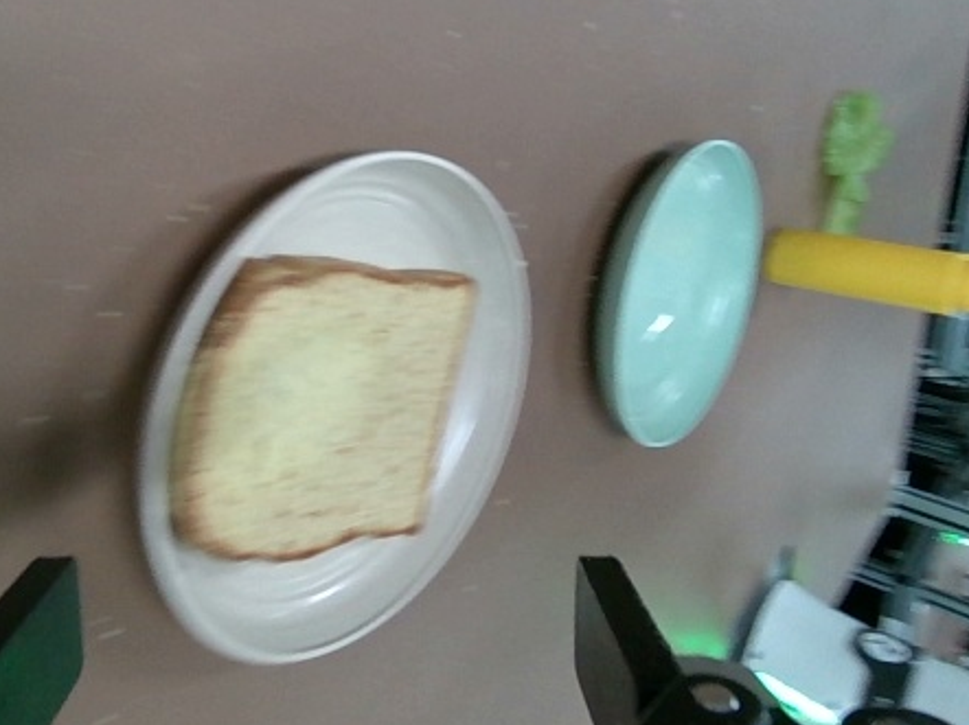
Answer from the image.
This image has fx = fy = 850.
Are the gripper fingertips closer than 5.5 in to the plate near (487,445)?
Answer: No
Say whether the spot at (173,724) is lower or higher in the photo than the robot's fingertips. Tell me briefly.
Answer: In the photo, the spot at (173,724) appears lower than the robot's fingertips.
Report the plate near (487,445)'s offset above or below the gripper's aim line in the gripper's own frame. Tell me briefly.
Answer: Move the gripper 1.9 in down.
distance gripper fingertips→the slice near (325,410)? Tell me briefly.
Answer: About 5.7 in straight-line.
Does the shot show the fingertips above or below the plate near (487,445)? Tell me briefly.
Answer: The fingertips appear below the plate near (487,445) in the shot.
